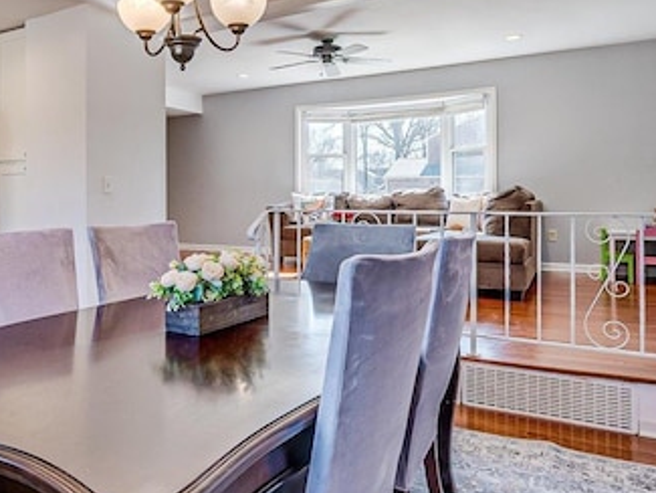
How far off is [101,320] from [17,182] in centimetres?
264

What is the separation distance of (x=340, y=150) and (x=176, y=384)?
22.0ft

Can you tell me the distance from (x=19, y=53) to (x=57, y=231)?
98.7 inches

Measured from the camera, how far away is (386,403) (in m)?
1.31

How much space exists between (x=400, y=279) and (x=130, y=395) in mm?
589

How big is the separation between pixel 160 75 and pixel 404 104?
3.77 metres

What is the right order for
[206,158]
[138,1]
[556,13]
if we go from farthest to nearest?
[206,158]
[556,13]
[138,1]

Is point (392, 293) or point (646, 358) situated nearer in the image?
point (392, 293)

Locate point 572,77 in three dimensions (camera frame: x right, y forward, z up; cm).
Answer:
(248, 651, 178)

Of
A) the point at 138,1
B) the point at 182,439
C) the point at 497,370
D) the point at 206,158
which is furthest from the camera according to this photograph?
the point at 206,158

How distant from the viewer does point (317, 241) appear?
289 centimetres

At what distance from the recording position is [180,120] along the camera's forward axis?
847 cm

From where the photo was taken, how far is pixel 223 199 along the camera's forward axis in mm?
8308

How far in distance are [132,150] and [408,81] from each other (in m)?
4.14

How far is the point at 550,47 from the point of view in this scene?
6.25 metres

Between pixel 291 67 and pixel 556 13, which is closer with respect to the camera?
pixel 556 13

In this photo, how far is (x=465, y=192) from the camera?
720 centimetres

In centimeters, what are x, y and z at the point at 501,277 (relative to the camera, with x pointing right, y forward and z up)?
(138, 523, -23)

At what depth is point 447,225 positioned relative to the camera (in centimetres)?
639

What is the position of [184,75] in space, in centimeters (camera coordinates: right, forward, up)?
(-173, 681, 204)

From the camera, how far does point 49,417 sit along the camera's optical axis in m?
1.05

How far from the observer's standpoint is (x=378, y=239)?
9.14 feet

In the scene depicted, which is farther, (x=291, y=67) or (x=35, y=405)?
(x=291, y=67)
